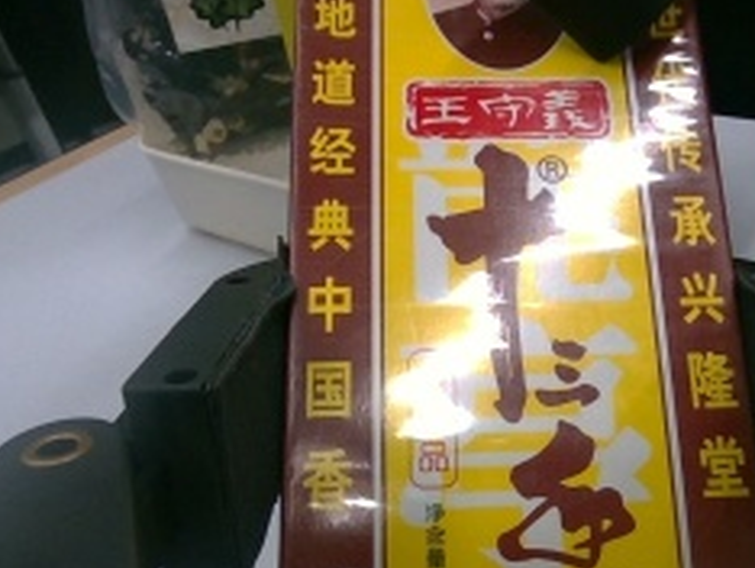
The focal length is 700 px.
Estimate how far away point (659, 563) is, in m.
0.075
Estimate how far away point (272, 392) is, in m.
0.077
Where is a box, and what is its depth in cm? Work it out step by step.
Pixel: (524, 495)
Opposite edges: (295, 308), (734, 308)
Size in the image = 734 - 295 = 439 px
Real size ≈ 5.2 cm
Distance from the camera = focal length × real size / size in the image = 700 × 5.2 / 439 = 8.3 cm
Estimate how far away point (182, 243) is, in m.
0.356
